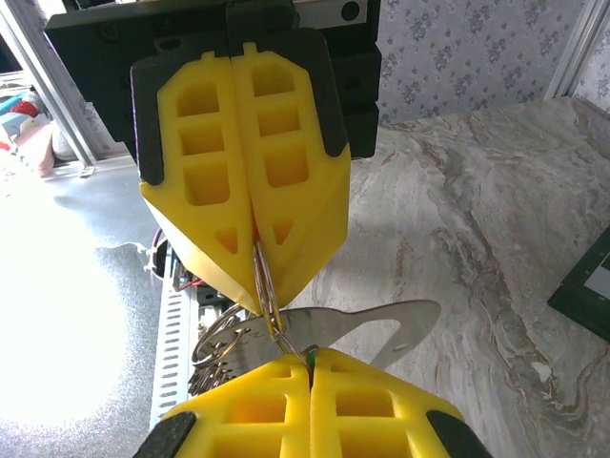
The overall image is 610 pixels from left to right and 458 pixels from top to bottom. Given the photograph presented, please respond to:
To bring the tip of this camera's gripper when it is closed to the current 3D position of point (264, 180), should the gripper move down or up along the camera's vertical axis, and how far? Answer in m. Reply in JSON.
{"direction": "up", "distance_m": 0.047}

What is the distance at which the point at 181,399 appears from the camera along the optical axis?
1.329ft

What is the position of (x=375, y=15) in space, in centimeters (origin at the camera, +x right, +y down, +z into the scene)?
(2.3, -7.2, 12.4)

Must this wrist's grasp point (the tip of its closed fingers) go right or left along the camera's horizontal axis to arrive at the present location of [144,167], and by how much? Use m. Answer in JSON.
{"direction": "left", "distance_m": 0.039}

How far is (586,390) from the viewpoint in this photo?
0.381 metres

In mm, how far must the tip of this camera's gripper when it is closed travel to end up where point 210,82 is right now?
77

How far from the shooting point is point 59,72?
0.625 m

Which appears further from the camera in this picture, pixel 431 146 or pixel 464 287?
pixel 431 146

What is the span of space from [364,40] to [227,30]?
5.2 centimetres

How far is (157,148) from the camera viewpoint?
88mm

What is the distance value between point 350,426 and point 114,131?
0.407 feet

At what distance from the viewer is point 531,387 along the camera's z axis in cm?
38.6

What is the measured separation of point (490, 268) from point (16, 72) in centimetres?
124.7

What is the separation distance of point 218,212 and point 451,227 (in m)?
0.521

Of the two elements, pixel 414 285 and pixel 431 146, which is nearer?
pixel 414 285

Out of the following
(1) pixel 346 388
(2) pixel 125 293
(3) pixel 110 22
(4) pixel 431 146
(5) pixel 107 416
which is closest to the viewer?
(1) pixel 346 388

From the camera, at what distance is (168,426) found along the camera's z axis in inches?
2.36

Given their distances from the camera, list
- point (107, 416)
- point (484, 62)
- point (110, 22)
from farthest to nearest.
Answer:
point (484, 62) → point (107, 416) → point (110, 22)

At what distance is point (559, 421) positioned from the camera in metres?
0.363

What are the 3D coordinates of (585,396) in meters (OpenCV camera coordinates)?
(0.286, 0.171, 0.377)

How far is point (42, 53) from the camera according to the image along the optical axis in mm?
599

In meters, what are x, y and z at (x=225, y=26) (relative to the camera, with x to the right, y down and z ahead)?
(-0.024, -0.061, 0.111)

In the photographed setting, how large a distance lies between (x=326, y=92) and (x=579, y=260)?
542mm

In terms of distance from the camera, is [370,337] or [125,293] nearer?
[370,337]

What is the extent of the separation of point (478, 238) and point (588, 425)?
9.83 inches

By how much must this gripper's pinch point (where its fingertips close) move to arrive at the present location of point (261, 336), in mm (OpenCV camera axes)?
(-14, -5, 12)

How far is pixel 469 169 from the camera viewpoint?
640mm
